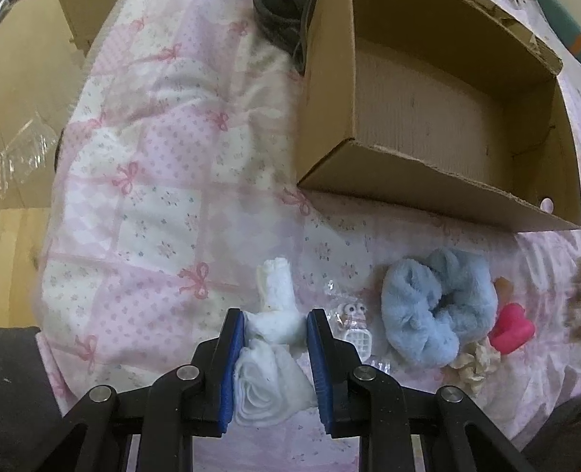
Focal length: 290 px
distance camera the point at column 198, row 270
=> 7.3 in
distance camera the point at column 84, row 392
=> 5.2 in
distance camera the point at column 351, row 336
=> 7.4 in
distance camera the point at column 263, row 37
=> 9.9 in
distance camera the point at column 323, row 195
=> 8.5 in
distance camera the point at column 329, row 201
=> 8.4 in
